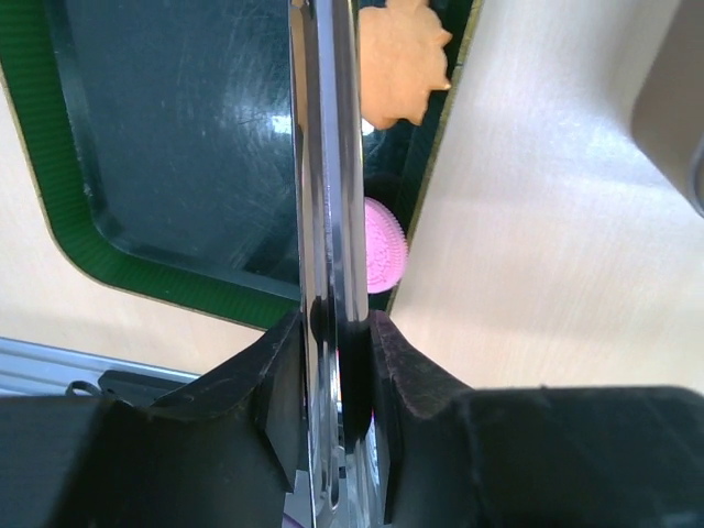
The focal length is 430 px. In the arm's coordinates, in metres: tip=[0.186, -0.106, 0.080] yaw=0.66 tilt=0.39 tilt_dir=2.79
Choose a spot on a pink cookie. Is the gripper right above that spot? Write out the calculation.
Pink cookie: at (387, 248)
Spot straight below the gripper: (338, 317)
Gap right in the image ≈ 0.011 m
Gap up in the image ≈ 0.006 m
Image right, in the arm's axes = (cos(yaw), sin(yaw)) = (cos(0.66), sin(0.66)) = (0.790, 0.613)
Image up, in the arm's axes = (-sin(yaw), cos(yaw)) = (-0.613, 0.790)
Move = gap right × image right + gap up × image up = 0.011 × (0.790, 0.613) + 0.006 × (-0.613, 0.790) = (0.005, 0.011) m
New position = tip + move = (0.186, -0.106) + (0.005, 0.011) = (0.191, -0.095) m
Distance to move = √(0.005² + 0.011²) = 0.012 m
Lined up (within 0.02 m)? 0.012 < 0.02, so yes
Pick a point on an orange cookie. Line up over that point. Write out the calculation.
Orange cookie: at (404, 39)
Spot straight below the gripper: (338, 317)
Gap right in the image ≈ 0.015 m
Gap up in the image ≈ 0.082 m
Image right, in the arm's axes = (cos(yaw), sin(yaw)) = (cos(0.66), sin(0.66)) = (0.790, 0.613)
Image up, in the arm's axes = (-sin(yaw), cos(yaw)) = (-0.613, 0.790)
Move = gap right × image right + gap up × image up = 0.015 × (0.790, 0.613) + 0.082 × (-0.613, 0.790) = (-0.038, 0.074) m
New position = tip + move = (0.186, -0.106) + (-0.038, 0.074) = (0.148, -0.032) m
Distance to move = √((-0.038)² + 0.074²) = 0.083 m
Lined up to begin with (within 0.02 m)? 0.083 ≥ 0.02, so no
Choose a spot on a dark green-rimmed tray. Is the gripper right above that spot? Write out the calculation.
Dark green-rimmed tray: at (152, 105)
Spot straight below the gripper: (338, 317)
Gap right in the image ≈ -0.096 m
Gap up in the image ≈ 0.056 m
Image right, in the arm's axes = (cos(yaw), sin(yaw)) = (cos(0.66), sin(0.66)) = (0.790, 0.613)
Image up, in the arm's axes = (-sin(yaw), cos(yaw)) = (-0.613, 0.790)
Move = gap right × image right + gap up × image up = -0.096 × (0.790, 0.613) + 0.056 × (-0.613, 0.790) = (-0.110, -0.015) m
New position = tip + move = (0.186, -0.106) + (-0.110, -0.015) = (0.076, -0.121) m
Distance to move = √((-0.110)² + (-0.015)²) = 0.111 m
Lined up (within 0.02 m)? 0.111 ≥ 0.02, so no
